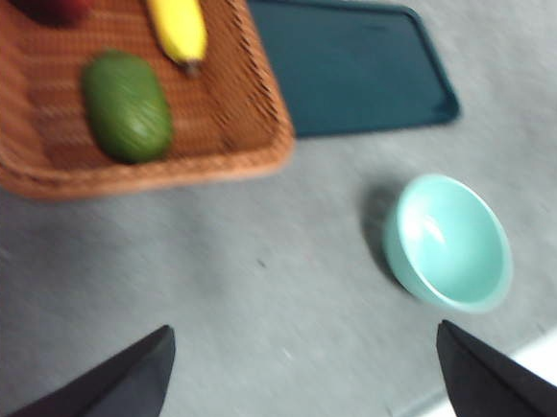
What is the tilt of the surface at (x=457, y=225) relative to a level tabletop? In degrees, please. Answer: 66°.
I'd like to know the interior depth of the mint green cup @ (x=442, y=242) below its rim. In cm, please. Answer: 5.4 cm.
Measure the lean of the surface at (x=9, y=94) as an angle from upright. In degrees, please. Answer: 22°.
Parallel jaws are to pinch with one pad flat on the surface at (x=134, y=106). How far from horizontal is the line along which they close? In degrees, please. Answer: 78°.
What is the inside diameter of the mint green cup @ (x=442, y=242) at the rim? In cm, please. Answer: 11.5 cm.
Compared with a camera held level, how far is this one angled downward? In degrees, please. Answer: 58°.
